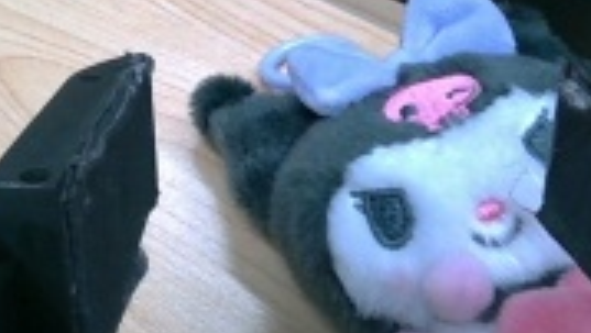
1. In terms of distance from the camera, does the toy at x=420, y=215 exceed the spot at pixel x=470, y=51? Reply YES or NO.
NO
